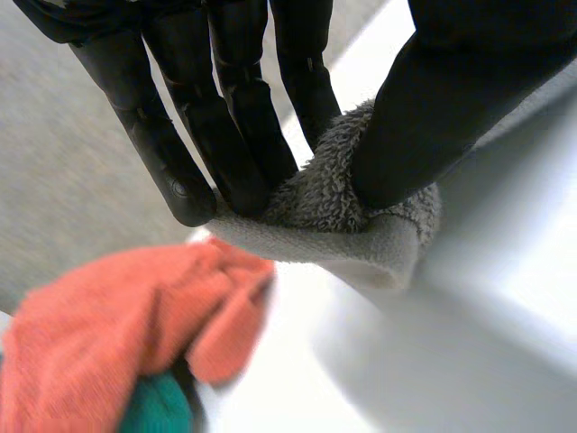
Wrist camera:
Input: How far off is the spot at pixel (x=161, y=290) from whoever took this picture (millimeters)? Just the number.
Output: 293
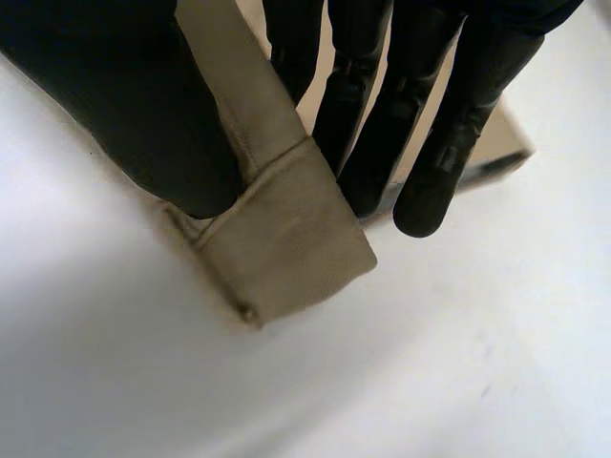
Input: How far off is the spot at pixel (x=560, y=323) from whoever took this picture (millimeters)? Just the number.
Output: 281
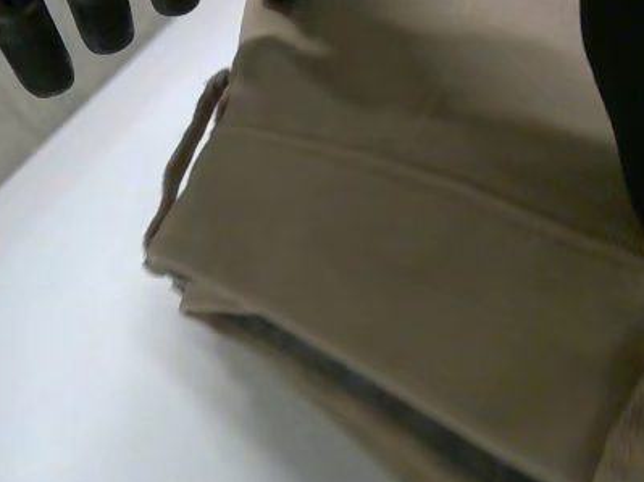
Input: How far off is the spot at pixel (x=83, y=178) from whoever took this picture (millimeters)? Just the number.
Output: 446
